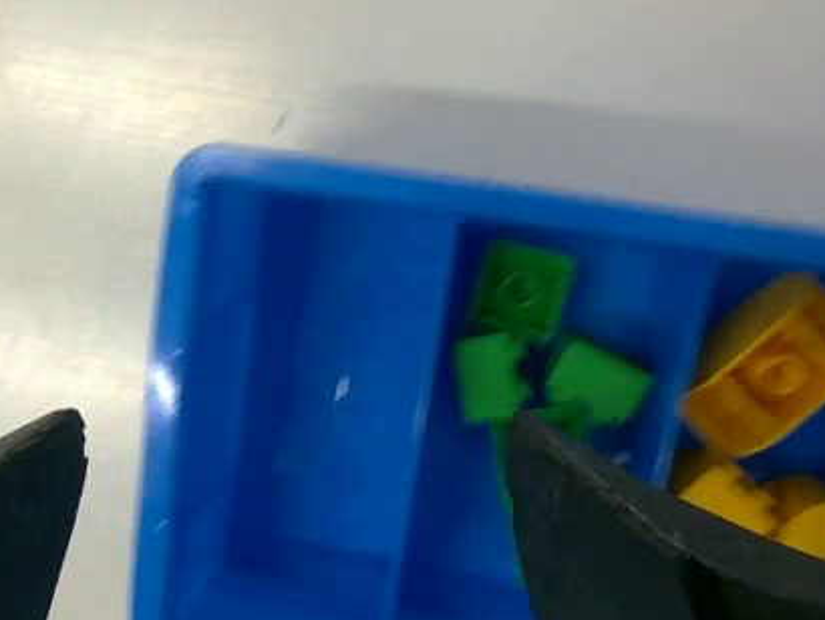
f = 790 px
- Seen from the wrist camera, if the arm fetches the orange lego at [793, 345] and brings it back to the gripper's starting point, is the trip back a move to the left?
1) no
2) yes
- 2)
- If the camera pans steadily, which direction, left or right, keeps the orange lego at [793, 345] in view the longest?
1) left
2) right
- 2)
